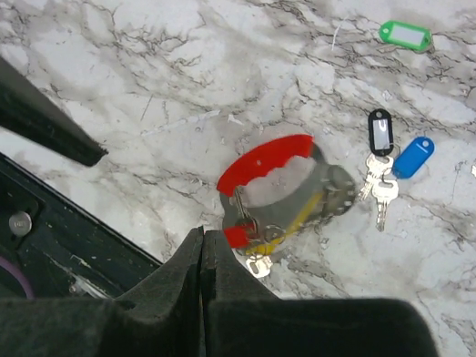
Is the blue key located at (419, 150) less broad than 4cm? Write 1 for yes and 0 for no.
1
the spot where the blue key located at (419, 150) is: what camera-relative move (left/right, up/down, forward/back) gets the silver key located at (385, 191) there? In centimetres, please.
Right: 3.0cm, then up: 4.0cm, then back: 0.8cm.
